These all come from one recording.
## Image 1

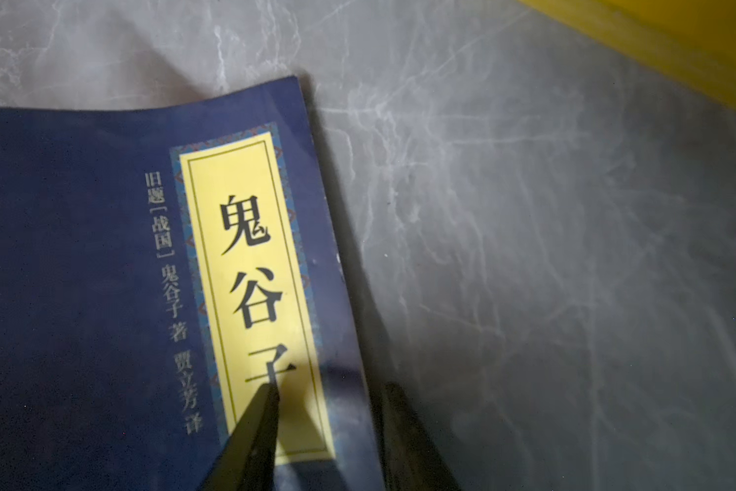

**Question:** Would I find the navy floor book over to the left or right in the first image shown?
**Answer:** left

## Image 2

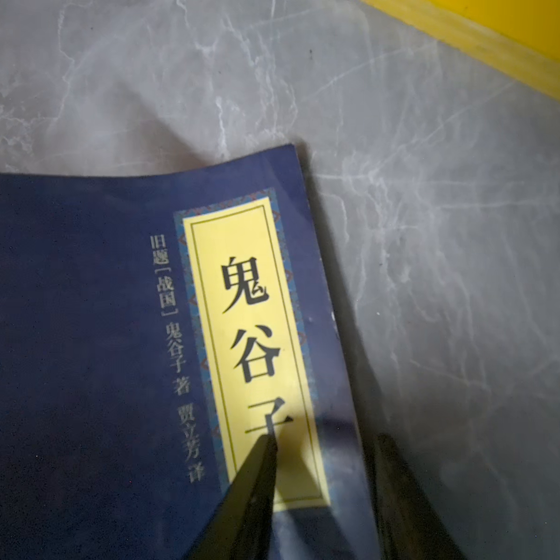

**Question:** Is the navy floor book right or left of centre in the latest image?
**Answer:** left

